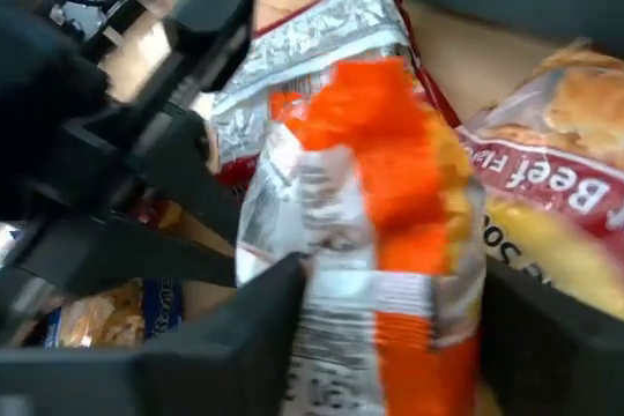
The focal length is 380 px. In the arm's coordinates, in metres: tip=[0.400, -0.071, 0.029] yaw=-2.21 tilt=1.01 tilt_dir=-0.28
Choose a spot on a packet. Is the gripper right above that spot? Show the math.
Packet: at (364, 197)
Where the gripper would land: (384, 272)
Error right in the image ~ 0.010 m, after correcting for the viewing angle (in raw pixels, the point is left of the landing spot)
Error up in the image ~ 0.004 m
Image right, in the arm's axes = (cos(yaw), sin(yaw)) = (cos(-2.21), sin(-2.21)) = (-0.597, -0.803)
Image up, in the arm's axes = (-sin(yaw), cos(yaw)) = (0.803, -0.597)
Move = error right * image right + error up * image up = 0.010 * (-0.597, -0.803) + 0.004 * (0.803, -0.597) = (-0.003, -0.010) m
New position = tip + move = (0.400, -0.071) + (-0.003, -0.010) = (0.397, -0.081) m
Distance to move = sqrt((-0.003)**2 + (-0.010)**2) = 0.010 m
Lined up (within 0.02 m)? 0.010 < 0.02, so yes
